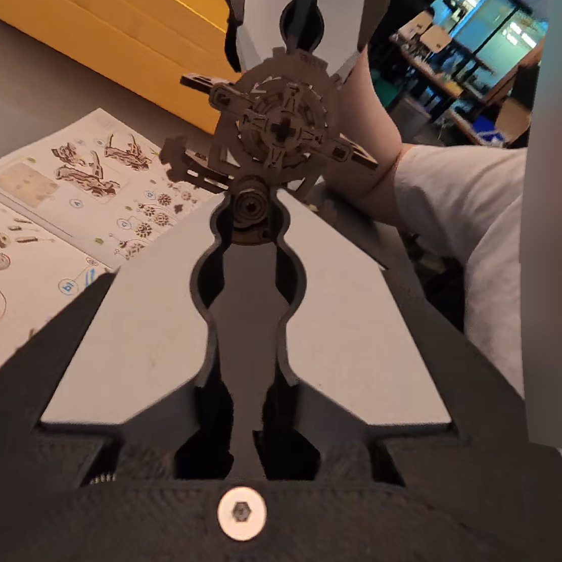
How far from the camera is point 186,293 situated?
8.9cm

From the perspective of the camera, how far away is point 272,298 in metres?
0.318

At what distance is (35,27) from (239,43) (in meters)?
0.268

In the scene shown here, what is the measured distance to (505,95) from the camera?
4.388 metres

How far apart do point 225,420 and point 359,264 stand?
0.160 meters

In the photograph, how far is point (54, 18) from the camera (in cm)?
31.9

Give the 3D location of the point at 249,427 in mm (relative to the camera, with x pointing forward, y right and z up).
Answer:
(238, -18, -80)

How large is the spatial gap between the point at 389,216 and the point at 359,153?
0.368 metres

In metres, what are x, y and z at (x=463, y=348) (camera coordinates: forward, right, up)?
(0.081, 0.034, -0.012)

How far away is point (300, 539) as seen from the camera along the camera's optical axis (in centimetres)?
5.2

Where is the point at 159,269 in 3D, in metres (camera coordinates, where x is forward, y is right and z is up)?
(0.095, -0.029, 0.003)

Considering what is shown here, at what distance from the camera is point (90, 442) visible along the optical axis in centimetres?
6.4

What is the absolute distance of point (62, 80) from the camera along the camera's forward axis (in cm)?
32.1

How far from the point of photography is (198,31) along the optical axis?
333 mm

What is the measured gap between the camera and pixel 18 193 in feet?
0.742
